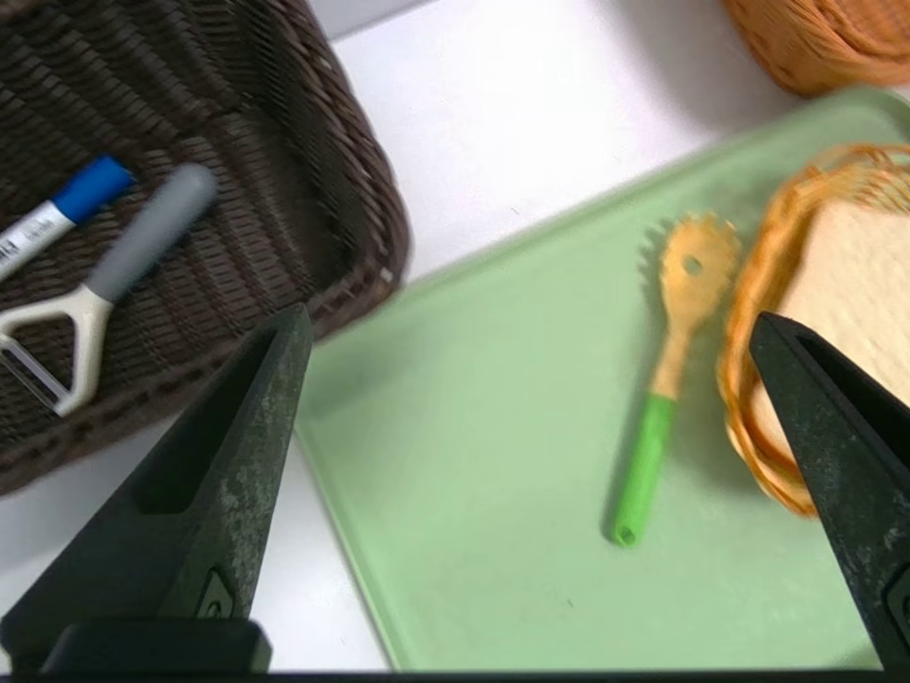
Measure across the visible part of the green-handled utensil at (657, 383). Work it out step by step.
Physical size ~ 16.0 cm
Edges: (619, 499), (713, 216)
Size in the image = sqrt((713 - 619)**2 + (499 - 216)**2) = 298 px
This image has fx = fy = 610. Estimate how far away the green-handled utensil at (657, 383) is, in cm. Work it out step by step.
Depth = focal length * physical size / size in the image = 610 * 16.0 / 298 = 32.8 cm
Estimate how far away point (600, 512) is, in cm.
31.2
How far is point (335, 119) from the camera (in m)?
0.245
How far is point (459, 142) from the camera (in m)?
0.357
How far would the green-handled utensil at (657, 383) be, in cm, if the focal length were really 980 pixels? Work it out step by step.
Depth = focal length * physical size / size in the image = 980 * 16.0 / 298 = 52.6 cm
